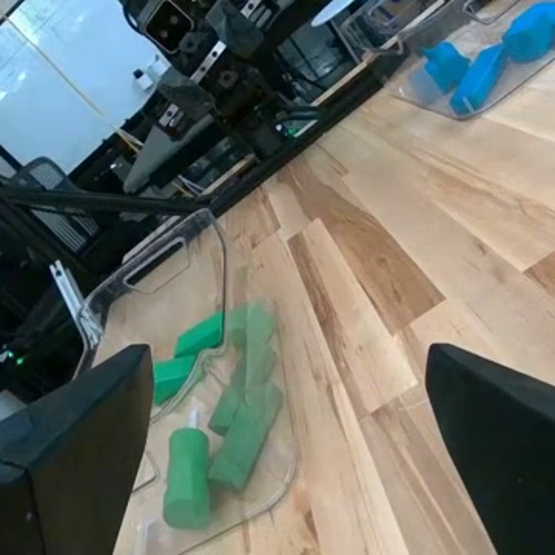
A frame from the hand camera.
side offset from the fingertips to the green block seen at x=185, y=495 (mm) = 51 to the left
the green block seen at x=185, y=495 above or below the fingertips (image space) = below
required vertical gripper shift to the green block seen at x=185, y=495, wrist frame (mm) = 185 down
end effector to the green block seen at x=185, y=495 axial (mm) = 153
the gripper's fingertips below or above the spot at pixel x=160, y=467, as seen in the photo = above
